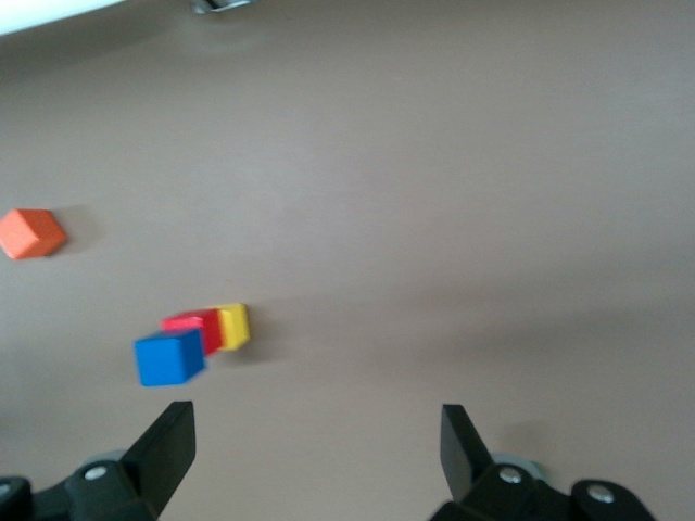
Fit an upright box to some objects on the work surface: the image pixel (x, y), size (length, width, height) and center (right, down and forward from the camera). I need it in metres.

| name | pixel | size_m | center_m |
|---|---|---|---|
| yellow cube | [234, 322] | [0.054, 0.023, 0.052] | [-0.146, 0.082, 0.541] |

